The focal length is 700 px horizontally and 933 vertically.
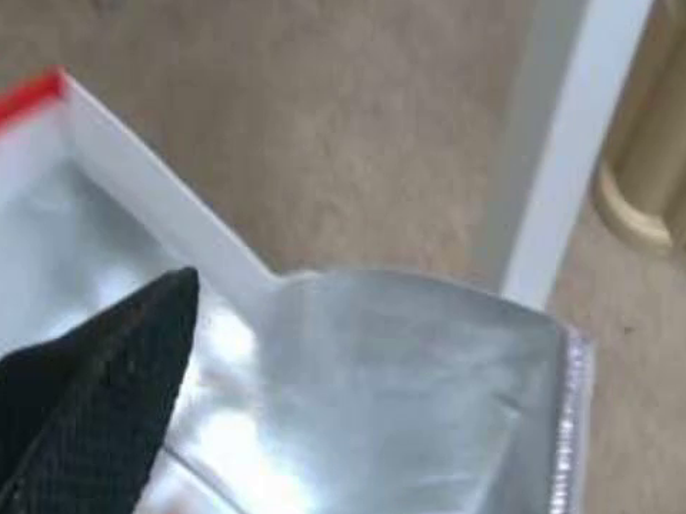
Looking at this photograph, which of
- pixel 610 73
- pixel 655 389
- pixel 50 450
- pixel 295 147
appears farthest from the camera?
pixel 295 147

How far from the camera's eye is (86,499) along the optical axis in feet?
0.283

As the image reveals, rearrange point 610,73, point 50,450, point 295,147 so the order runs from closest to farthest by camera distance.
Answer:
point 50,450
point 610,73
point 295,147

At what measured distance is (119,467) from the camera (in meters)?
0.095

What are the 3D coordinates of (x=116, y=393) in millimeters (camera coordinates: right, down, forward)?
(-28, 13, 92)

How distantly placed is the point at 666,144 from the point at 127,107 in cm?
48.2

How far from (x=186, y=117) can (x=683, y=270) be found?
46.0 centimetres

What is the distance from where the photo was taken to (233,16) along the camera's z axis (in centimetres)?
73.4

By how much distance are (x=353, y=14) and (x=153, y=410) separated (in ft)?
2.274

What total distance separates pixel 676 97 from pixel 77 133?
49.8cm

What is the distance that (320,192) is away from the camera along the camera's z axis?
0.615m

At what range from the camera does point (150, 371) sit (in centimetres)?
10.1

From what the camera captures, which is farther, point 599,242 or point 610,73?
point 599,242

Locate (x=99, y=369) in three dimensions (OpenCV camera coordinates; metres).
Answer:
(-0.029, 0.010, 0.089)

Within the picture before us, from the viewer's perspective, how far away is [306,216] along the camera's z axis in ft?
1.969

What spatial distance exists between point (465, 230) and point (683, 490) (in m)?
0.243

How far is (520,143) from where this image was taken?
0.987 ft

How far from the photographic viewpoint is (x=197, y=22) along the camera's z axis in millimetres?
722

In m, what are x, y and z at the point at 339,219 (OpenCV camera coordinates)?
(-0.001, -0.024, 0.602)

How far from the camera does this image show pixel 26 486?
0.075m

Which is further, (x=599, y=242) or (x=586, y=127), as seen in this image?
(x=599, y=242)

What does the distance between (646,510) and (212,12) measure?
1.782ft
